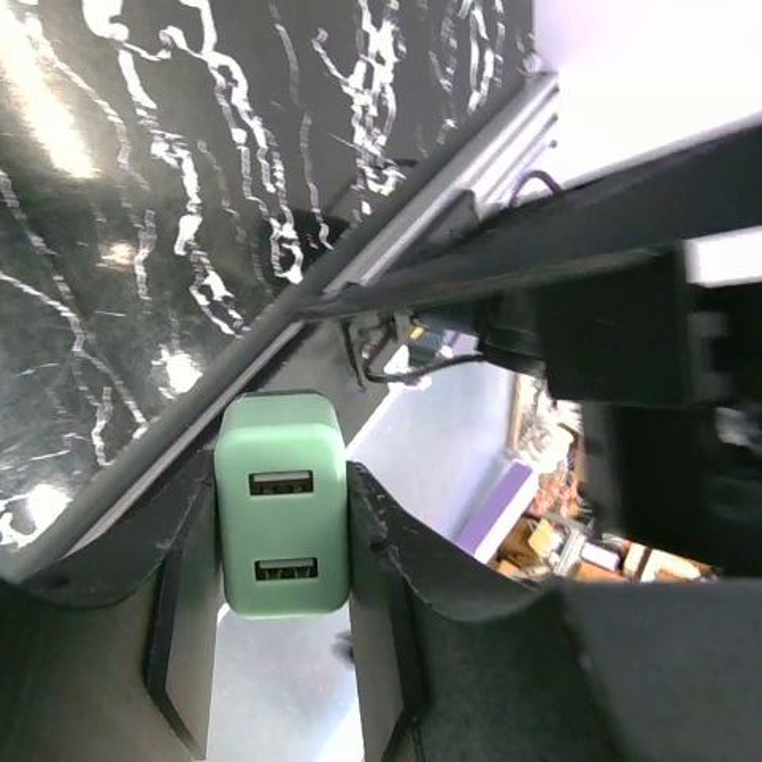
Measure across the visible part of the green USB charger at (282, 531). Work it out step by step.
True span ≈ 4.7 cm
Edge pixels: (276, 392), (287, 617)
Apparent span = sqrt((287 - 276)^2 + (617 - 392)^2) = 225 px
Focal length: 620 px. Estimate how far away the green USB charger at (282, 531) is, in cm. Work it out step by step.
Distance from the camera = focal length * true span / apparent span = 620 * 4.7 / 225 = 13.0 cm
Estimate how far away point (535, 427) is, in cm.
90.3
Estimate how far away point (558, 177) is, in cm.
72.1
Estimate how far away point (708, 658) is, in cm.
3.2
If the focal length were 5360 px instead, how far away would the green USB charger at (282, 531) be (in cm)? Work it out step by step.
Distance from the camera = focal length * true span / apparent span = 5360 * 4.7 / 225 = 112.0 cm
